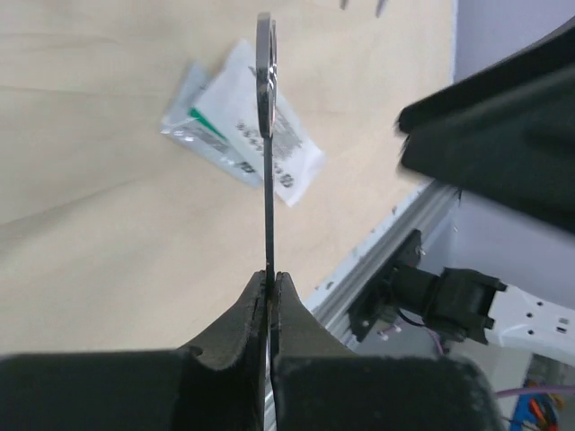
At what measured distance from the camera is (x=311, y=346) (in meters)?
0.07

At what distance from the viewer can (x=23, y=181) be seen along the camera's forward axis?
0.537 ft

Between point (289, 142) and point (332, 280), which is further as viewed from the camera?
point (332, 280)

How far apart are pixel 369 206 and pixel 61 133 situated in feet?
1.10

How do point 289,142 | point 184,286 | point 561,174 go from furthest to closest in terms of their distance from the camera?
1. point 289,142
2. point 184,286
3. point 561,174

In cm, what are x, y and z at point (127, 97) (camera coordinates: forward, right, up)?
(19.0, -9.1, 6.6)

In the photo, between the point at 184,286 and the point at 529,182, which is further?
the point at 184,286

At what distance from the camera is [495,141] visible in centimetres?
11.3

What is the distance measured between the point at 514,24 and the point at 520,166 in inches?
20.78

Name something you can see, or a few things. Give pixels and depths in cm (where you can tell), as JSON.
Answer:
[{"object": "scissors", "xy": [267, 153]}, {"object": "cloth", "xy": [91, 233], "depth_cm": 19.2}, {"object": "packet", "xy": [235, 126], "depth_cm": 23.6}]

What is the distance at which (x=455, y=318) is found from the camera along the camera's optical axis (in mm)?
419

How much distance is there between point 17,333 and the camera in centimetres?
17.6

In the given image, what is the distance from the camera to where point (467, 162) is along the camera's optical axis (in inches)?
4.61

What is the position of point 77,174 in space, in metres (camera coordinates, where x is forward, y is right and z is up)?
(0.180, -0.112, 0.023)

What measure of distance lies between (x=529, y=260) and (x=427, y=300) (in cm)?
36.3

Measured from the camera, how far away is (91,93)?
0.18 meters

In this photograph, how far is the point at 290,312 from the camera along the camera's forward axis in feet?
0.32

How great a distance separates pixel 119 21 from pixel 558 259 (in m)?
0.77
